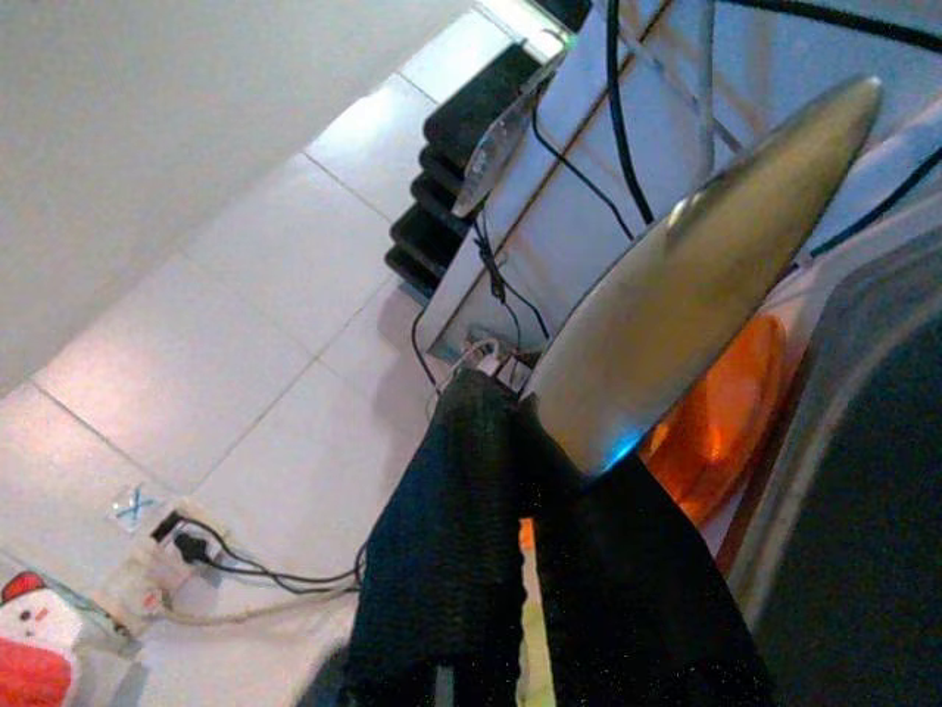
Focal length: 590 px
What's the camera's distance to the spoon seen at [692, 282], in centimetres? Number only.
6.5
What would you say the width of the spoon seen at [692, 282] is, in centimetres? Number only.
1.5
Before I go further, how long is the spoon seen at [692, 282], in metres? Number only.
0.055
